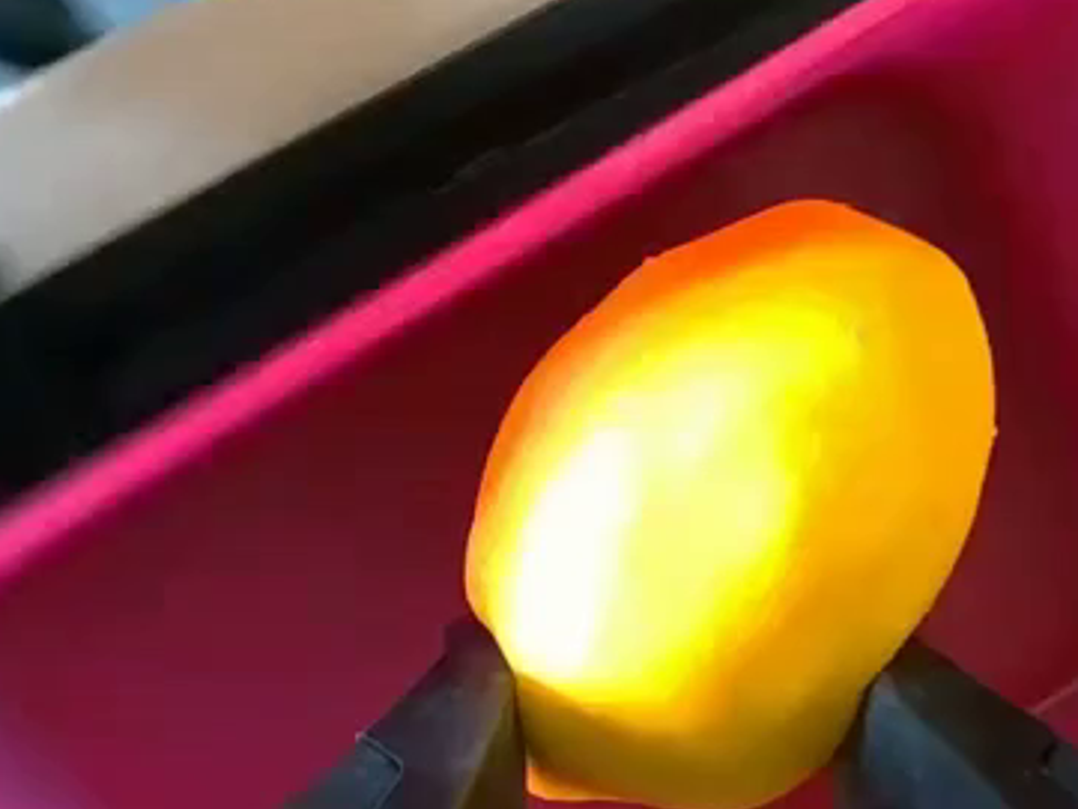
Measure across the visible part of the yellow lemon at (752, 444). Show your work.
Actual size ~ 6.4 cm
Endpoints: (574, 801), (866, 216)
Apparent size = sqrt((866 - 574)**2 + (801 - 216)**2) = 654 px
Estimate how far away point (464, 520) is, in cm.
14.6
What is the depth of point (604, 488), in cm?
8.7
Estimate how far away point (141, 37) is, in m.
0.13
